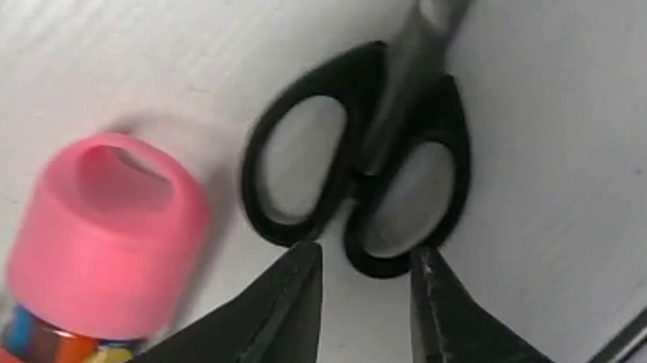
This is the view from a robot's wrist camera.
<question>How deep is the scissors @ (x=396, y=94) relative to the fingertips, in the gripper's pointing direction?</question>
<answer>0.056 m.</answer>
